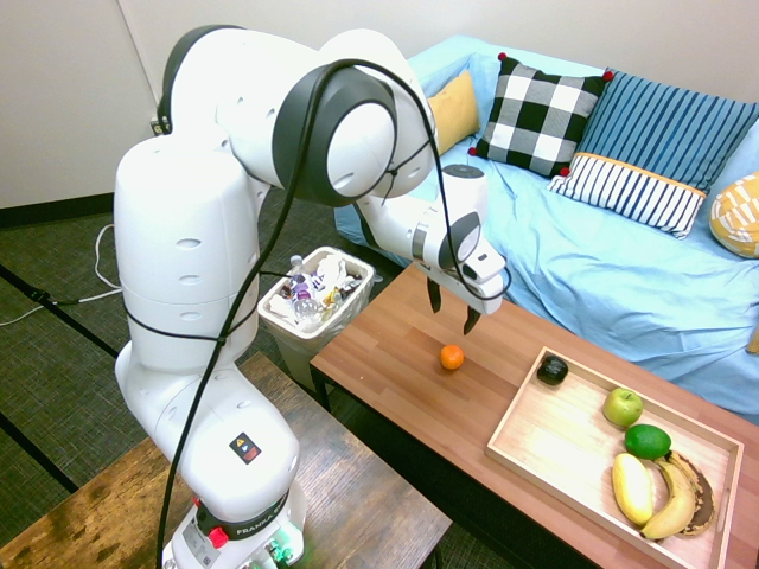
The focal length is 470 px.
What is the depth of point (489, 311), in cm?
84.3
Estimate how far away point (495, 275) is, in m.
0.826
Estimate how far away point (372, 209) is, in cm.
71.0
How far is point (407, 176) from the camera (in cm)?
52.2
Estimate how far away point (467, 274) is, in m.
0.818
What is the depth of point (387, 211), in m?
0.742
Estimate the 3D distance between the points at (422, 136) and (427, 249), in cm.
23.4
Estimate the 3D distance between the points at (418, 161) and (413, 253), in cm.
24.1
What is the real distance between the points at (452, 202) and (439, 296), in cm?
29.9
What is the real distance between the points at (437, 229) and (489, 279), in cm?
17.3
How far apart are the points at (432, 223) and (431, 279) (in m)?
0.262
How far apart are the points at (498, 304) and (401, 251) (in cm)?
22.2
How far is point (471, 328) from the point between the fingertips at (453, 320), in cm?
4.9
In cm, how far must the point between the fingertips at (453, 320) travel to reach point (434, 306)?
4.9
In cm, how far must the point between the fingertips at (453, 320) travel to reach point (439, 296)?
5.8
